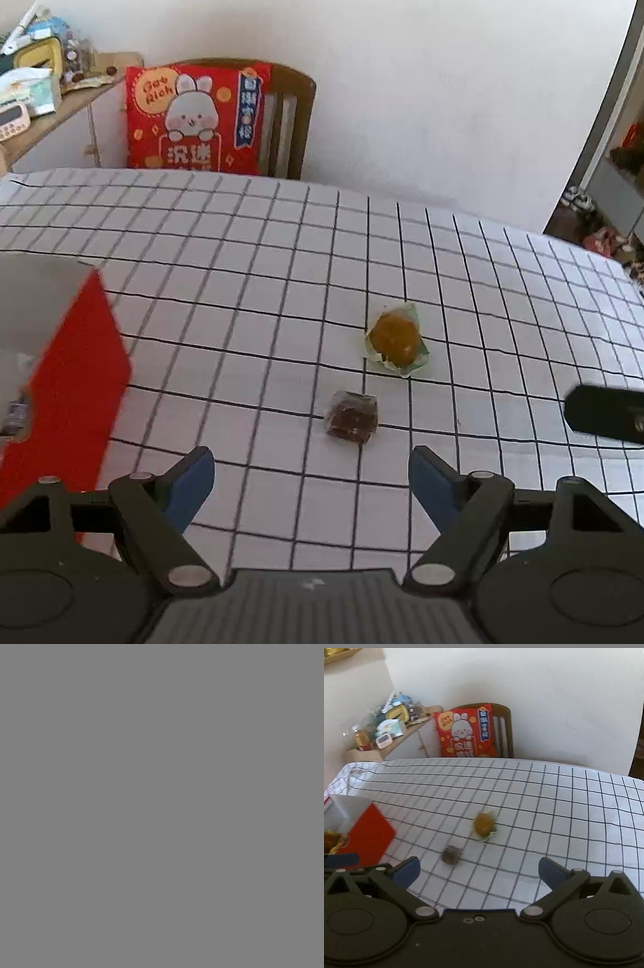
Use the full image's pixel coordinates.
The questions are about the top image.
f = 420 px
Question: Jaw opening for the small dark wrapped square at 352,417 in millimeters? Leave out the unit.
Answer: 36

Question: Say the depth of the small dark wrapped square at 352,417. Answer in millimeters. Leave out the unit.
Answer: 276

